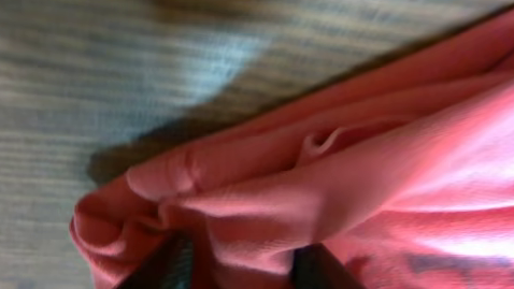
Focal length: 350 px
**Question:** wrist view, fingers at the red cloth at x=417, y=168, up or down? Reply in plain English.
**Answer:** To point straight at the red cloth at x=417, y=168, the robot's hand shifts in its camera picture up.

**Question:** Please say whether the red cloth at x=417, y=168 lies to the right of the robot's hand. (Y/N)
**Answer:** Y.

**Question:** Could you estimate how far the red cloth at x=417, y=168 is from the camera? Reply in plain English.
**Answer:** Judging by eye, the red cloth at x=417, y=168 is 7.4 centimetres from the camera.

